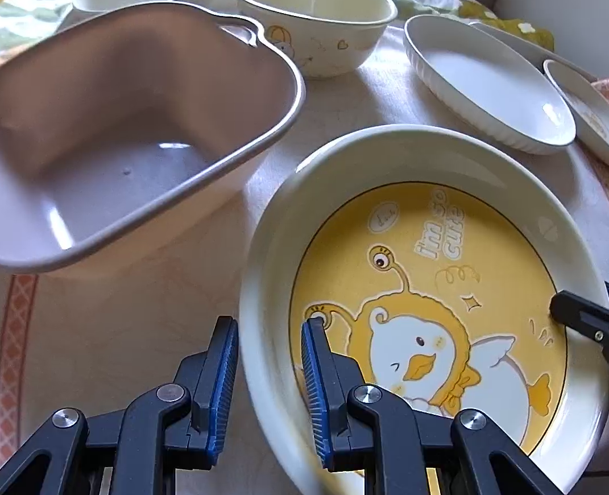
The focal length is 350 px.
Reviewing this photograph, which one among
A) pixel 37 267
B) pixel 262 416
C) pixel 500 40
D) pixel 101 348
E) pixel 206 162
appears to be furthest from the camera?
pixel 500 40

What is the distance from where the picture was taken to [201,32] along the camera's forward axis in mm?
154

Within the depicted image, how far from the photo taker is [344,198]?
0.16m

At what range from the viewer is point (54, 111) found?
14.9cm

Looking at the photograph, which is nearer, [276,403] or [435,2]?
[276,403]

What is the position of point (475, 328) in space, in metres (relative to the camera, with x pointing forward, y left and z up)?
(0.151, -0.082, -0.039)

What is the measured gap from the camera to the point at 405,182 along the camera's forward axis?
17.9cm

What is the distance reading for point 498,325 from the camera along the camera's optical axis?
154mm

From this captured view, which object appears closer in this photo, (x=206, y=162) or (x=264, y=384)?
(x=264, y=384)

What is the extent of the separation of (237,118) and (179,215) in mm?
77

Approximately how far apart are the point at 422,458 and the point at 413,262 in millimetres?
110

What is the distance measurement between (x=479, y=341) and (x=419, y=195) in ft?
0.27

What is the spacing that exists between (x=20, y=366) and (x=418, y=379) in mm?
174

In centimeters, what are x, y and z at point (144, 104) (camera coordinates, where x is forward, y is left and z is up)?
(18.2, 9.5, 8.6)

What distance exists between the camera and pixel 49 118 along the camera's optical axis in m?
0.15

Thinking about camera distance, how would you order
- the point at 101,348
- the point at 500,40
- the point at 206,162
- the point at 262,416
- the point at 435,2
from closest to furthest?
the point at 262,416 < the point at 101,348 < the point at 206,162 < the point at 500,40 < the point at 435,2

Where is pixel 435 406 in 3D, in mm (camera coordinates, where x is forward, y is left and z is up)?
(132, -57, -68)

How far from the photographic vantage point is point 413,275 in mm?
158

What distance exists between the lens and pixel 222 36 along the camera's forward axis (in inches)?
5.85

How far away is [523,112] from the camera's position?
274 millimetres

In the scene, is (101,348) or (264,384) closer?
(264,384)

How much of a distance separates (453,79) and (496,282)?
19.9 cm

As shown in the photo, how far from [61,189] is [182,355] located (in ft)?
0.36
